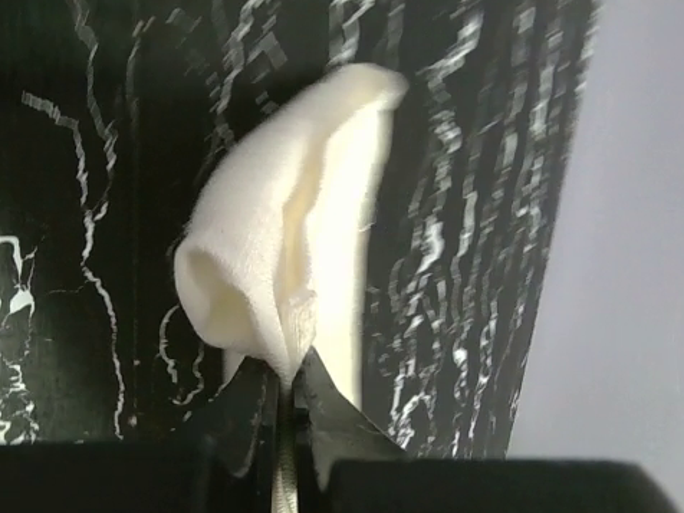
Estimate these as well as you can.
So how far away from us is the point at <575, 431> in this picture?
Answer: Estimated at 69.9 cm.
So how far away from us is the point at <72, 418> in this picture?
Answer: Estimated at 22.9 cm.
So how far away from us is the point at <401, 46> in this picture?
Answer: Estimated at 34.9 cm.
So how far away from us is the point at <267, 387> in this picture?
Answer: Estimated at 10.7 cm.
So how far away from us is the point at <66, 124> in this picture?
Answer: Estimated at 20.2 cm.
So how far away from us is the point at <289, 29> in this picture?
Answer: Estimated at 27.6 cm.
